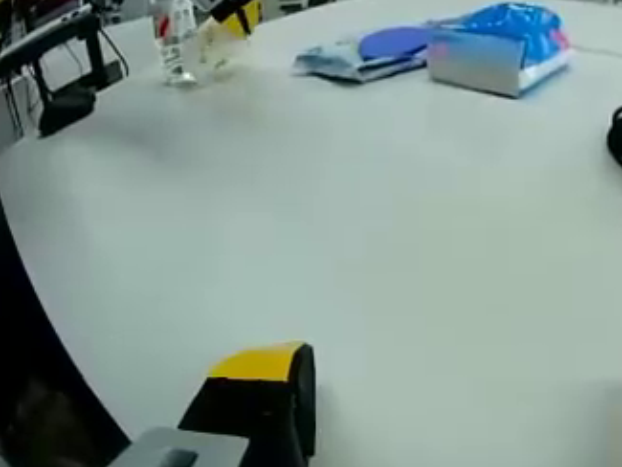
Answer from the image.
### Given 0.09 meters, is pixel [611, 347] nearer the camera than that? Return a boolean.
false

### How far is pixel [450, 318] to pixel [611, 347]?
around 6.3 centimeters

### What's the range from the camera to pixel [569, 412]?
around 10.4 centimeters

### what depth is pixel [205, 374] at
around 15.4 centimeters

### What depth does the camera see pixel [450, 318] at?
around 14.9 centimeters

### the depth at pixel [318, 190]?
around 24.0 centimeters

